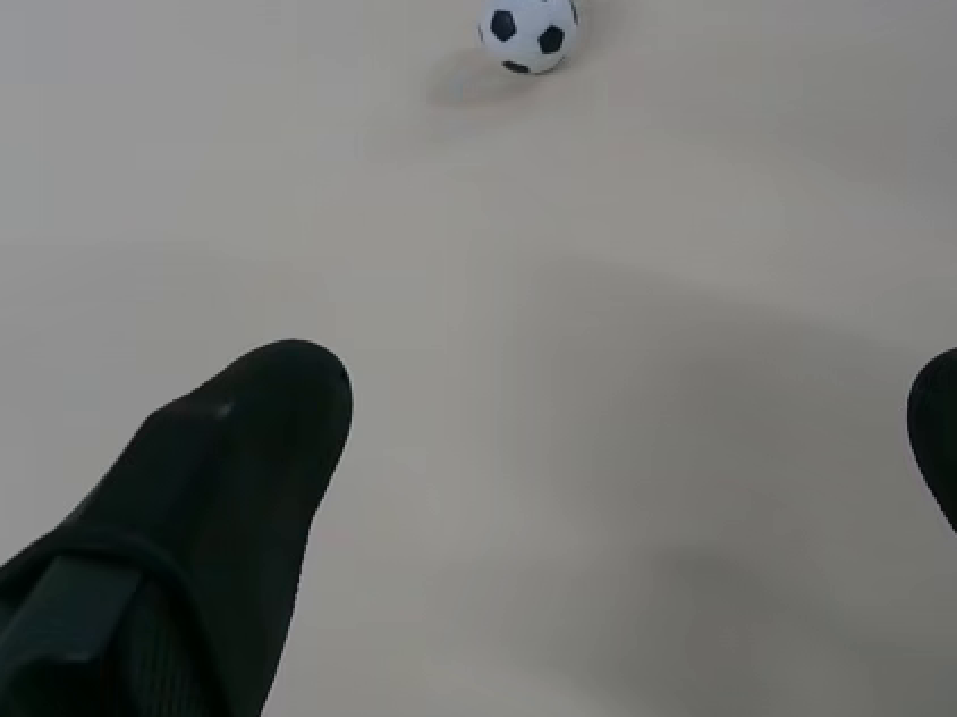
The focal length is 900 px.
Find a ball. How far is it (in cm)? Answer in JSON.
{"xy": [529, 23], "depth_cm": 21.6}
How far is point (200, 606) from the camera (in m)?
0.065
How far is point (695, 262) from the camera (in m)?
0.166
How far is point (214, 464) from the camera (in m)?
0.071
